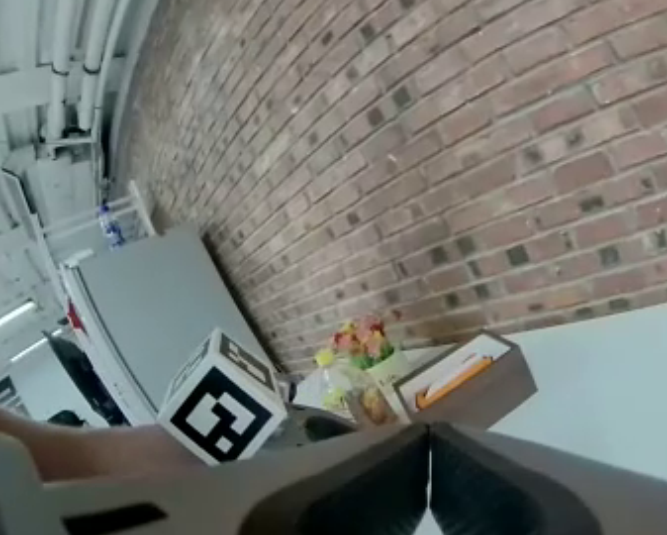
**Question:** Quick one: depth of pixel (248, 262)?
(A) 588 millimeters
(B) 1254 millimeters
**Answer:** (B) 1254 millimeters

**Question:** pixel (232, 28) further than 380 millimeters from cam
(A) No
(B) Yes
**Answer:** (B) Yes

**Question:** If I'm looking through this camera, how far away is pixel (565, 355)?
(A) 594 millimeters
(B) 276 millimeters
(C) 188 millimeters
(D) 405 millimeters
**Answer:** (D) 405 millimeters

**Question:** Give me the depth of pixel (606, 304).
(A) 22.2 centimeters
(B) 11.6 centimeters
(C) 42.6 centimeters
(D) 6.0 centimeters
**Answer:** (C) 42.6 centimeters

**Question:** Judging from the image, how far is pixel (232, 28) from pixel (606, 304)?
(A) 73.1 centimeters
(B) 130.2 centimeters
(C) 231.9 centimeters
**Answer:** (B) 130.2 centimeters

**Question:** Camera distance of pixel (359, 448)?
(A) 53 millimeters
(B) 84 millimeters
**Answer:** (B) 84 millimeters

